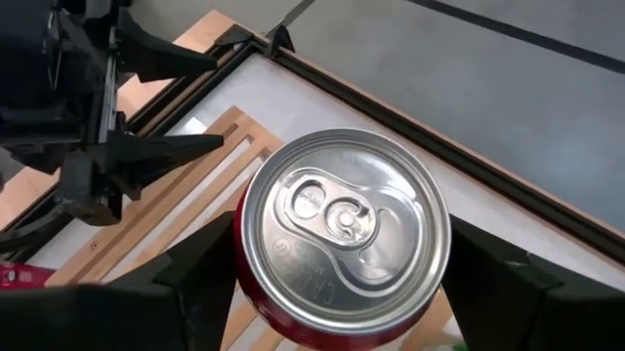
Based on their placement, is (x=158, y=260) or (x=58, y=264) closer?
(x=158, y=260)

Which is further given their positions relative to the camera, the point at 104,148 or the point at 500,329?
the point at 104,148

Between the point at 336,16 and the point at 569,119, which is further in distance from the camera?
the point at 336,16

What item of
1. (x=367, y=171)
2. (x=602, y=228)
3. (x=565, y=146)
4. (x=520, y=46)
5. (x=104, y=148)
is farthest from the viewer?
(x=520, y=46)

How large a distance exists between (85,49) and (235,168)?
153 mm

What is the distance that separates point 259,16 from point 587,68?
172.0cm

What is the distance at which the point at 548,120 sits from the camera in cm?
134.1

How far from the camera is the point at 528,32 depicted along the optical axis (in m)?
1.58

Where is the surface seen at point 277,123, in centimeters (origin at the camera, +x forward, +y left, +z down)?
(53.7, 5.7, -8.8)

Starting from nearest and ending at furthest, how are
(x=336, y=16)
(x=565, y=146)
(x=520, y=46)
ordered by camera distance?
(x=565, y=146) → (x=520, y=46) → (x=336, y=16)

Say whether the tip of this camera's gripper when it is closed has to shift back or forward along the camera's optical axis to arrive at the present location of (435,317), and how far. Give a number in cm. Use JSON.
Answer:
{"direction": "forward", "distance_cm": 12.2}

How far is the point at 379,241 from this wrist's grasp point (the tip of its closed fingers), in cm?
2.5

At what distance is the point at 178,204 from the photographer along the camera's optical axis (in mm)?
320

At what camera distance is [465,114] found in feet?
4.66

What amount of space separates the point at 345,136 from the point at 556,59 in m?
1.87

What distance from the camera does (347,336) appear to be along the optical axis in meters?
0.08

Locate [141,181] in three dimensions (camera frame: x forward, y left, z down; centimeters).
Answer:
(23.6, 12.7, 0.5)

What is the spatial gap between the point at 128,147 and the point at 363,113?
382mm

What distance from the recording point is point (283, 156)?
9.3 centimetres

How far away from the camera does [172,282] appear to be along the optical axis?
0.197ft

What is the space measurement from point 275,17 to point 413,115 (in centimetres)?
106.2

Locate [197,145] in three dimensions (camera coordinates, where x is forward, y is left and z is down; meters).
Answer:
(0.241, 0.086, -0.023)

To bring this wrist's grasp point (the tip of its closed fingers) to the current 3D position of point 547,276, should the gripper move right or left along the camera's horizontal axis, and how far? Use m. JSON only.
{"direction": "right", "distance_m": 0.038}

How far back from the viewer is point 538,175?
1239 mm

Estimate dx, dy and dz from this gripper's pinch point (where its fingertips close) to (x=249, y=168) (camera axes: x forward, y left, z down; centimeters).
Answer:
(20.7, 7.2, -2.6)

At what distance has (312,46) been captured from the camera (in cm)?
176.0

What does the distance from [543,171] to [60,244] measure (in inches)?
59.90
